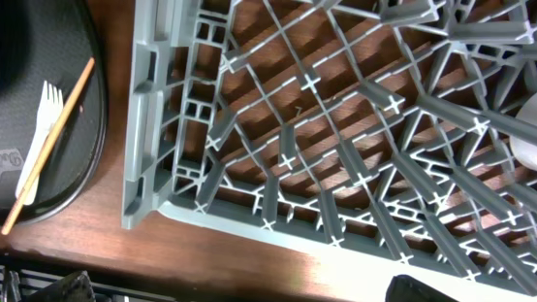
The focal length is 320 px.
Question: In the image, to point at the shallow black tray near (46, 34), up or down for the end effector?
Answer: up

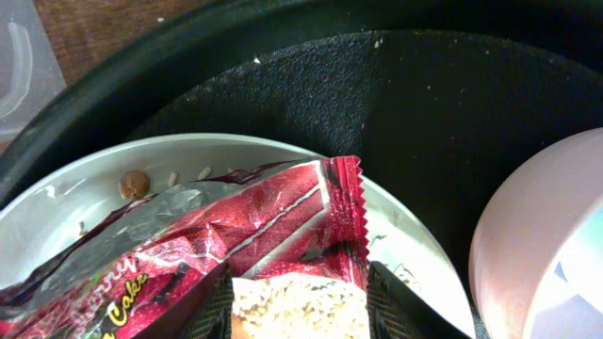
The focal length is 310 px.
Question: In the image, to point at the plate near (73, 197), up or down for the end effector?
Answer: up

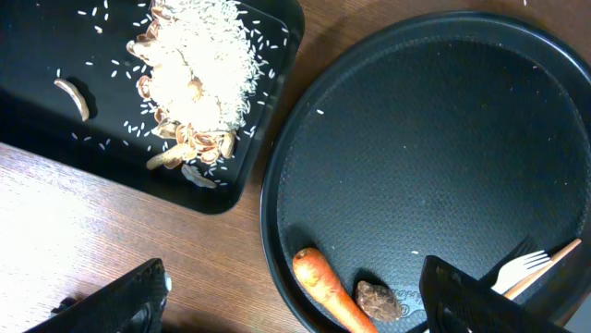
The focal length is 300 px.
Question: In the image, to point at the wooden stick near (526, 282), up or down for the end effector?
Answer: down

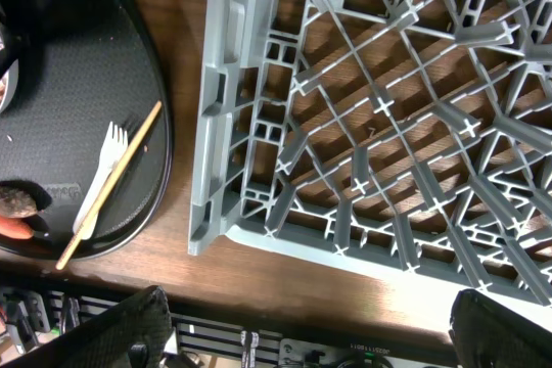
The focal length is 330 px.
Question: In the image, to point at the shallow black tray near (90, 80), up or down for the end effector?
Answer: up

